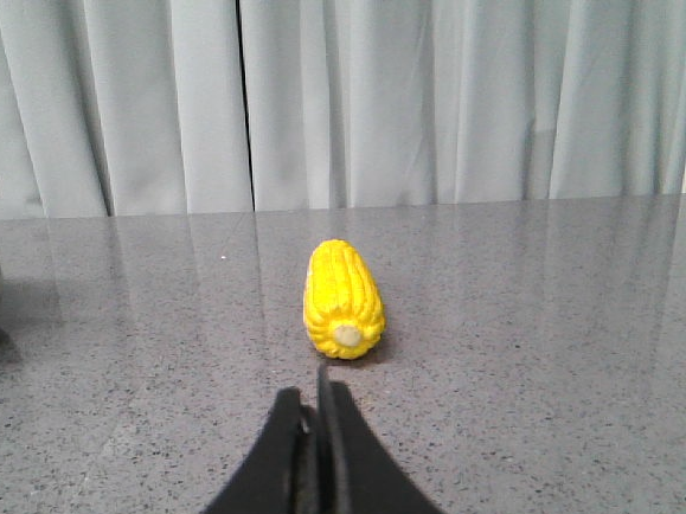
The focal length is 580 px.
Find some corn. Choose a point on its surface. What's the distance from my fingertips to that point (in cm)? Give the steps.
Where the fingertips would meet: at (318, 430), depth ≈ 11.7 cm
Corn: at (345, 320), depth ≈ 35.6 cm
Ahead = object depth - fingertip depth = 35.6 - 11.7 = 23.9 cm
Right of the fingertips ≈ 2.3 cm
Down from the fingertips ≈ -0.1 cm
Distance = sqrt(ahead^2 + right^2 + down^2) = sqrt(23.9^2 + 2.3^2 + (-0.1)^2) = 24.0 cm
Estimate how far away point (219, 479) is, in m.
0.27
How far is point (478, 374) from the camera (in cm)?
35.0
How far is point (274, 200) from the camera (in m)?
0.79
